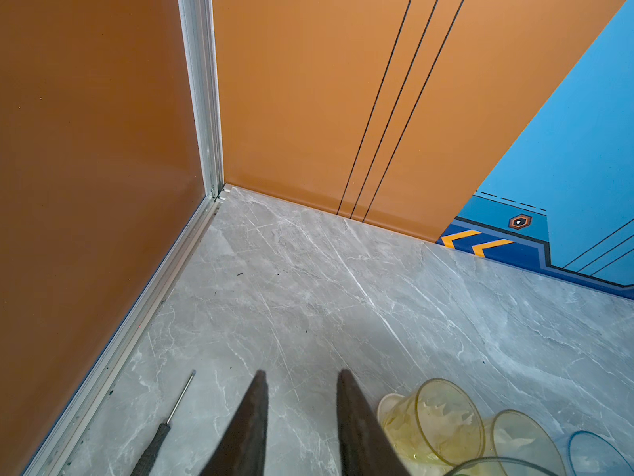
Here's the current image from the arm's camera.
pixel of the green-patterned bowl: Green-patterned bowl not found
pixel of the screwdriver: x=163, y=428
